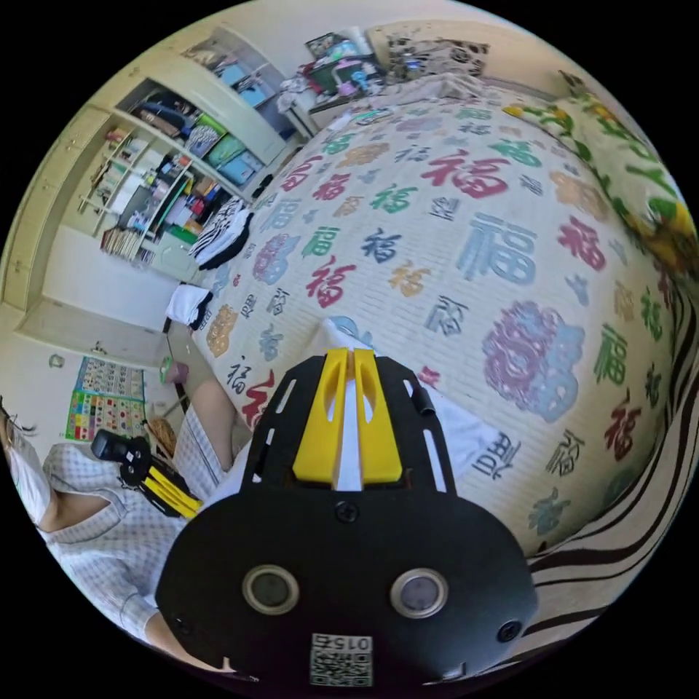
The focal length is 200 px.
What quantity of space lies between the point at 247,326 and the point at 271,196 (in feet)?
1.757

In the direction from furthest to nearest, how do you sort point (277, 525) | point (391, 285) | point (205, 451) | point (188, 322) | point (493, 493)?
point (188, 322), point (205, 451), point (391, 285), point (493, 493), point (277, 525)

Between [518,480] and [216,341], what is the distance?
0.803 meters

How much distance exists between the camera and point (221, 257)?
64.5 centimetres

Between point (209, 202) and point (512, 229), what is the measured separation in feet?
8.022

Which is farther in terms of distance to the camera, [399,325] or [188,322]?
[188,322]

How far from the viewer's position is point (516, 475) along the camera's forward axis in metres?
0.209

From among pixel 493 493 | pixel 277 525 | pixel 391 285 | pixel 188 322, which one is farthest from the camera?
pixel 188 322

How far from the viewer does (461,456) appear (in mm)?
251

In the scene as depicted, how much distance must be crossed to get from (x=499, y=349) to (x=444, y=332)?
0.285 feet

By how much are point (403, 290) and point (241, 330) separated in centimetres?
44.1

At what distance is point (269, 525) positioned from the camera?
0.130 ft

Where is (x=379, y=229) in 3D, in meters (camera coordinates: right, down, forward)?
(0.056, -0.255, 0.371)

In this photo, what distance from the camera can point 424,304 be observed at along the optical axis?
311mm

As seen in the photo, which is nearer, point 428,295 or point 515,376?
point 515,376

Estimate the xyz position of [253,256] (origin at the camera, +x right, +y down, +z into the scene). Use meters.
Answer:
(-0.315, -0.314, 0.567)

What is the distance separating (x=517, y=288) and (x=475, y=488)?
1.015 feet

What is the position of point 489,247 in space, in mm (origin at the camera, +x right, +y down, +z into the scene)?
(234, -184, 274)

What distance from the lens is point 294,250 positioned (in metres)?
0.479

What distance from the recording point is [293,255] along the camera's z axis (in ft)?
1.564

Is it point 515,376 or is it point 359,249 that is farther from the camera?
point 359,249

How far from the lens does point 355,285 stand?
1.225 ft

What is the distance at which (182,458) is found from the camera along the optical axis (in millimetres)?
410
